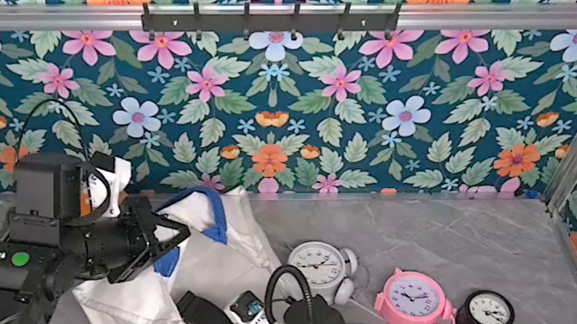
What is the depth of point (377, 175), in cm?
123.5
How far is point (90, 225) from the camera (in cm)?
64.2
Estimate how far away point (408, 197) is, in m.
1.259
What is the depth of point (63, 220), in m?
0.582
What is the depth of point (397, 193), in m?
1.266
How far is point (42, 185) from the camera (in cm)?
56.6
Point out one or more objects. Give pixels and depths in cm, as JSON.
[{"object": "black twin-bell alarm clock", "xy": [482, 319], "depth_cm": 100.7}]
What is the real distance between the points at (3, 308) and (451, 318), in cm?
78.5
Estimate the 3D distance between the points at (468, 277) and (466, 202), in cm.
19.6
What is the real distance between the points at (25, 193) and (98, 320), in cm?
34.4
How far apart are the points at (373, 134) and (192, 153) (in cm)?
35.3
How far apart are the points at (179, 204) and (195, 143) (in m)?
0.451
